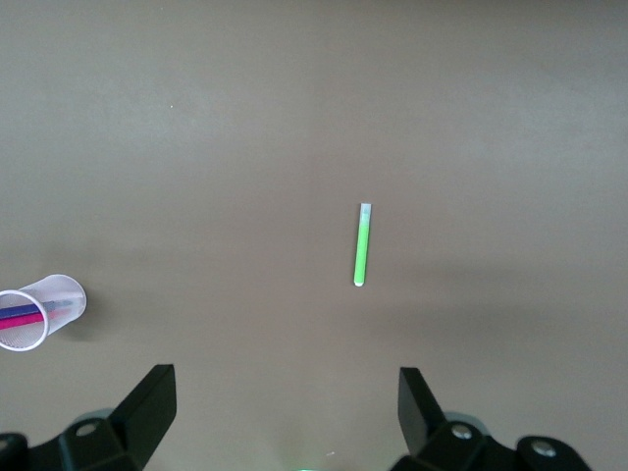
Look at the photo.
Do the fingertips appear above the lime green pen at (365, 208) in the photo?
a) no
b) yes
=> a
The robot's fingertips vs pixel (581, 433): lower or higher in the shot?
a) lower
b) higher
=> b
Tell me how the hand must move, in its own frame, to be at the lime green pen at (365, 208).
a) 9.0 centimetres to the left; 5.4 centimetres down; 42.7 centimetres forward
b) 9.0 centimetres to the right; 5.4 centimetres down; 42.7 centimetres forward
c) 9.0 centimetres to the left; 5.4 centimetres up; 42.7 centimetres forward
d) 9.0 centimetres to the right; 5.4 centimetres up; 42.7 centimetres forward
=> d
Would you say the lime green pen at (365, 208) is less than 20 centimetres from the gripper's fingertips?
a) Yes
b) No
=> b
